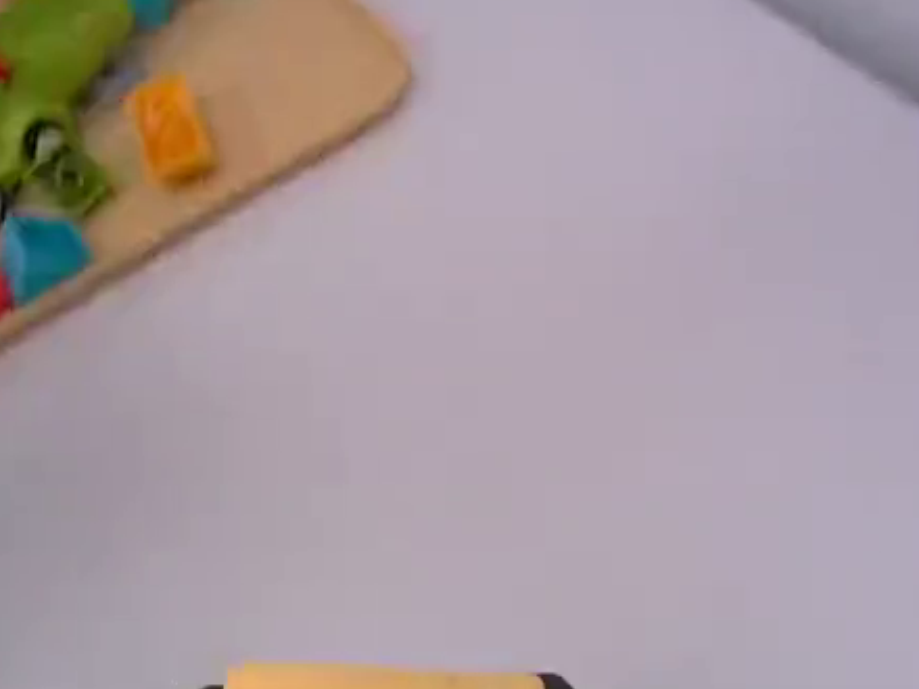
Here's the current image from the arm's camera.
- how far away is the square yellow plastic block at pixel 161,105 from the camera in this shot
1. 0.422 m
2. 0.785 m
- 1
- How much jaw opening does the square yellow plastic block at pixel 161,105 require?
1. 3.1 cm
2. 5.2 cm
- 1
